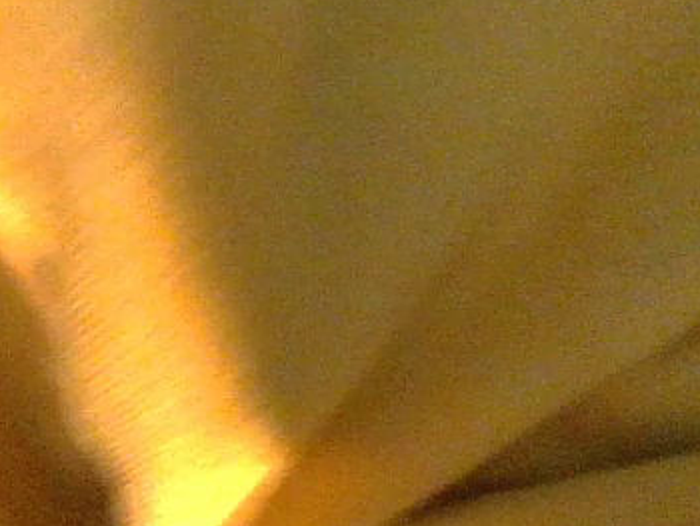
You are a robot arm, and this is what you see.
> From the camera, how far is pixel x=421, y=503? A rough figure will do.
3 inches
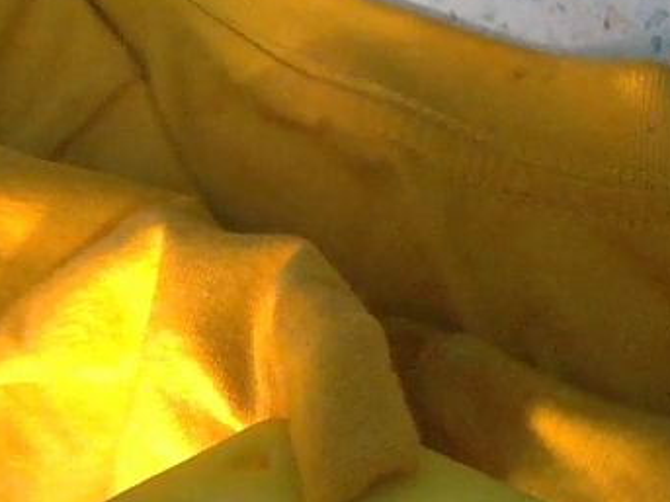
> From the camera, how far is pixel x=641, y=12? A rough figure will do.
5 inches
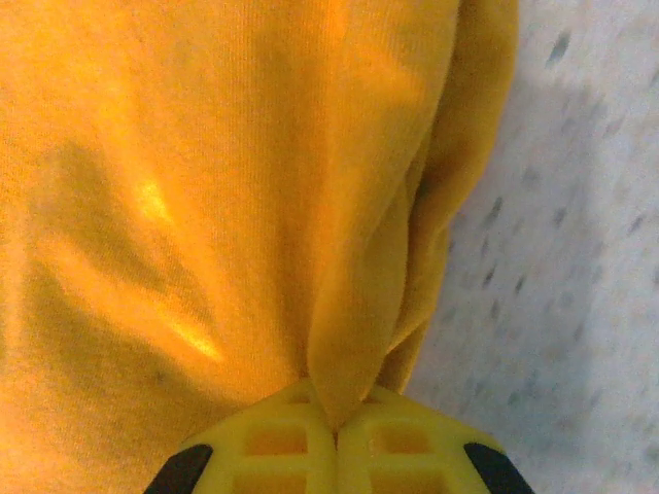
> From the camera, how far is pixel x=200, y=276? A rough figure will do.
4 inches
